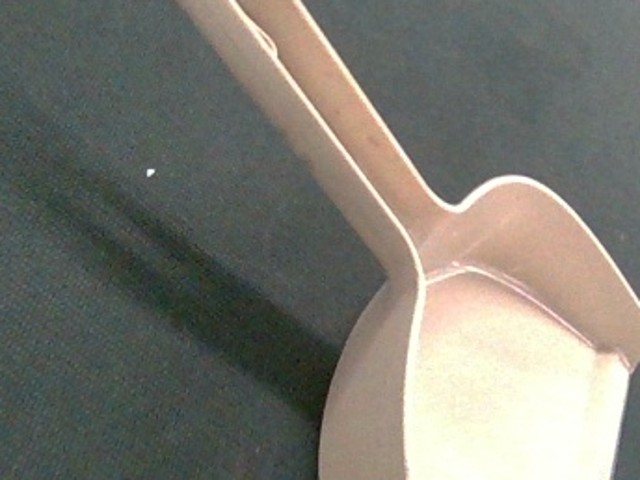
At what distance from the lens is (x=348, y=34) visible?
41.0 cm

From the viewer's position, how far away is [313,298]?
300mm

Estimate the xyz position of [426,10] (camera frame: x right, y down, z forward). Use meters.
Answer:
(0.068, -0.144, 0.476)

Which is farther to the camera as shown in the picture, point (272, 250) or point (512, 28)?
point (512, 28)

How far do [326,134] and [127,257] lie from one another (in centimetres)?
8.9

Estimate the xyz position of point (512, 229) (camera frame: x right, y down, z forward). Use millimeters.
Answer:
(88, -5, 337)

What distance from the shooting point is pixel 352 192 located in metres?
0.228

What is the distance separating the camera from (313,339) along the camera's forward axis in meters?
0.290

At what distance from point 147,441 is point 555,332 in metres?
0.223

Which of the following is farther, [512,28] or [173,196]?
[512,28]

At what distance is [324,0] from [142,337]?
0.233 m

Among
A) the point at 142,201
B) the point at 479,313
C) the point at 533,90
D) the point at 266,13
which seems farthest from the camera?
the point at 533,90

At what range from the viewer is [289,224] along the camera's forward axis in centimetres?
31.3

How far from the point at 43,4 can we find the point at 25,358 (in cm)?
14.2

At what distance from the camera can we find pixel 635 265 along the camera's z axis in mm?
475

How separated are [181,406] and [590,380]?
0.225m

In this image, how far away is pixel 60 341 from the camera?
237 mm

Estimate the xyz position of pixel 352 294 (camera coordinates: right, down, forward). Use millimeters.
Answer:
(14, 23, 312)

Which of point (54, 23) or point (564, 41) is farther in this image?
point (564, 41)

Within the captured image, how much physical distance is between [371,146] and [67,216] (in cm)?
10.4

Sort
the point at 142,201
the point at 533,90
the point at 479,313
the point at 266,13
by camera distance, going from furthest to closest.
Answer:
the point at 533,90, the point at 479,313, the point at 142,201, the point at 266,13

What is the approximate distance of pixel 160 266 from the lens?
27.0cm

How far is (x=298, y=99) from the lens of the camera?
21.7 centimetres
